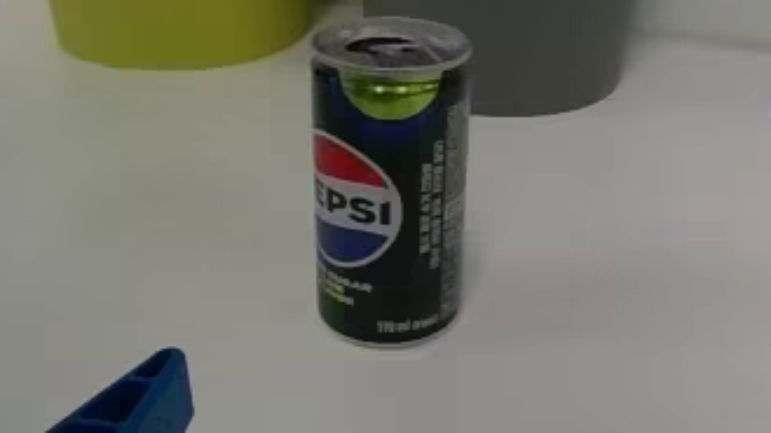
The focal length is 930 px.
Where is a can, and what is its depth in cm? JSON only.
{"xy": [390, 122], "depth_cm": 28.4}
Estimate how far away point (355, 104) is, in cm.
28.3
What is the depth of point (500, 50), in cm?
49.5
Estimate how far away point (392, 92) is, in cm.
28.2
